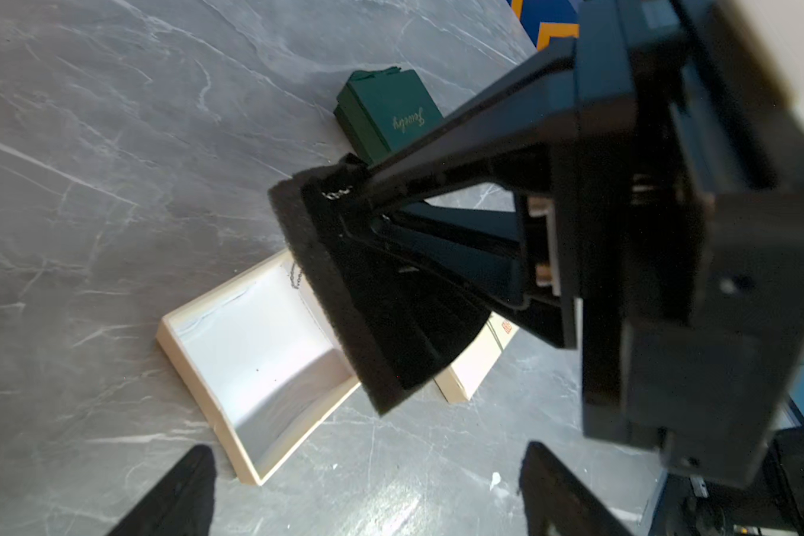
(1) Does the robot need to move its hand up or down, as its camera sees things, to point at the black foam insert at <337, 308>?
Solution: Up
(2) So is the black foam insert at <337, 308> left of the fingers, or right of them?
Solution: Left
(3) i need the depth for the black foam insert at <337, 308>
(in centimeters) Say it as you would aloud.
Solution: Thirteen centimetres
